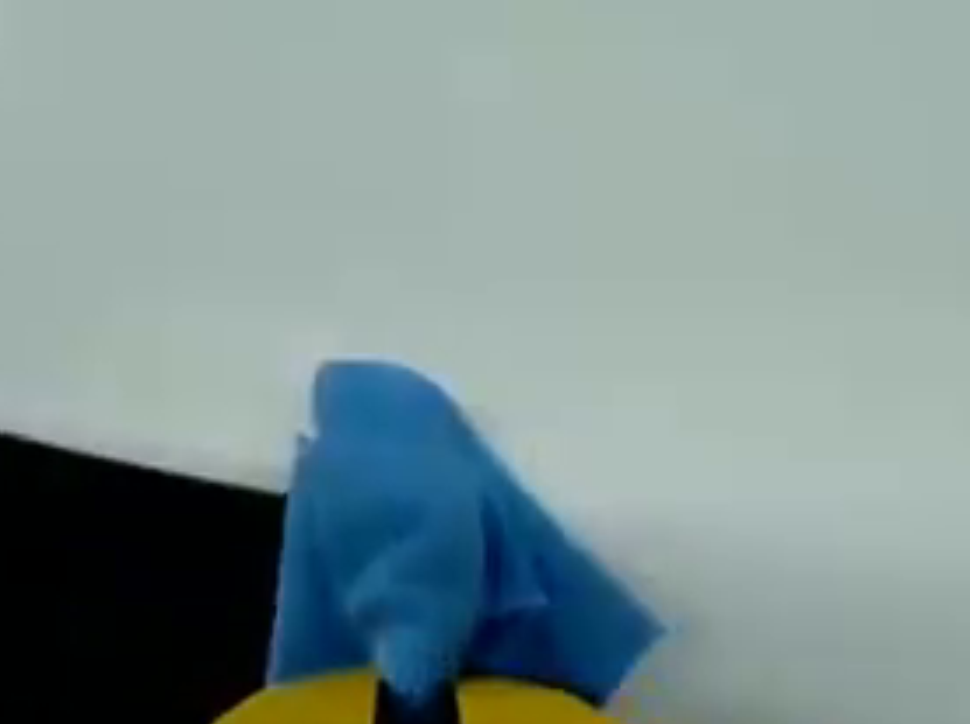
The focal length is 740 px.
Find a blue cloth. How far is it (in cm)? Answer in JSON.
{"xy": [428, 571], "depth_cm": 10.4}
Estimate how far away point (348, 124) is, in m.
0.167
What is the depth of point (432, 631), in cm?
9.9
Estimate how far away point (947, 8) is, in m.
0.134
